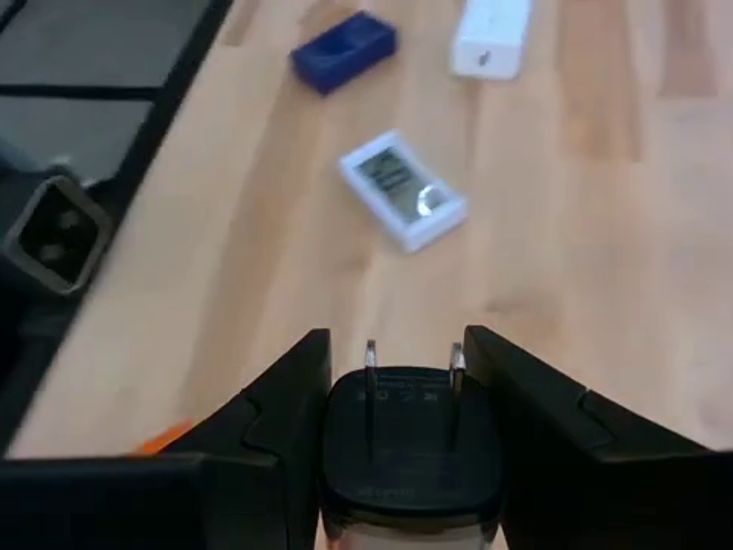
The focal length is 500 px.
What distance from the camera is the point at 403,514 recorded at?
69 millimetres

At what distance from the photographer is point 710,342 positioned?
8.15 inches

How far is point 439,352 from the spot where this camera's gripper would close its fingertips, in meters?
0.114

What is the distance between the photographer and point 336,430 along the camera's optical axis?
81 millimetres

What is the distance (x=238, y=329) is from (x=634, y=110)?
241 millimetres

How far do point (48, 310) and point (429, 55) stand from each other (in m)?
0.265

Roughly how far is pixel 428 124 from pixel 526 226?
8.6cm

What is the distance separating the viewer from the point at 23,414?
0.224m

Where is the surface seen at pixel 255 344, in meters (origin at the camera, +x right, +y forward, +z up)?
(-0.051, 0.230, -0.032)

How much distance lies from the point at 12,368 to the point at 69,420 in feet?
0.150

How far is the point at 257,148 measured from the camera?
29.1 centimetres

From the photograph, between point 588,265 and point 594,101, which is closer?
point 588,265

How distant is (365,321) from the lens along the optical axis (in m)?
0.230

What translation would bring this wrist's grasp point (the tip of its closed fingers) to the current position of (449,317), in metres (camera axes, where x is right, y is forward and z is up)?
(0.028, 0.117, -0.001)

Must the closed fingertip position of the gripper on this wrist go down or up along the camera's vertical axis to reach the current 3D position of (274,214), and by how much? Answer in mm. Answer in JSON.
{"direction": "up", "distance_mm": 50}

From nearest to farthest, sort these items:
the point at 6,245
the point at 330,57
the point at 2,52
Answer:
the point at 6,245 < the point at 330,57 < the point at 2,52

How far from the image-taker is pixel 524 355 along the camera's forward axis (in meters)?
0.091

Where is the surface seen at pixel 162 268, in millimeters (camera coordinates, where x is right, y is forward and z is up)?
(-106, 256, 4)

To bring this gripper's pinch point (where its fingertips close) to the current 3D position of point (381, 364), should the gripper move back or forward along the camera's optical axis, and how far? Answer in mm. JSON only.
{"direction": "forward", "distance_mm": 111}

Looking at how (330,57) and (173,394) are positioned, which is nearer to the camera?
(173,394)

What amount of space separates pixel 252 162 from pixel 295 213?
1.89 inches

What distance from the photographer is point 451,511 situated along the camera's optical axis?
0.069 meters

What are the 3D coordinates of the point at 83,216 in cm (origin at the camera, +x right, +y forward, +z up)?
(-14.1, 24.4, 2.9)

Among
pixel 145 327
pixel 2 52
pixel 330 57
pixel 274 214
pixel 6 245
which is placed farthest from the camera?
pixel 2 52

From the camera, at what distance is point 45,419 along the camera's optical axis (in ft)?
0.733

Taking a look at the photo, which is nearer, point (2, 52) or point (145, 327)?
point (145, 327)

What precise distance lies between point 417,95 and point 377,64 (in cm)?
4.0
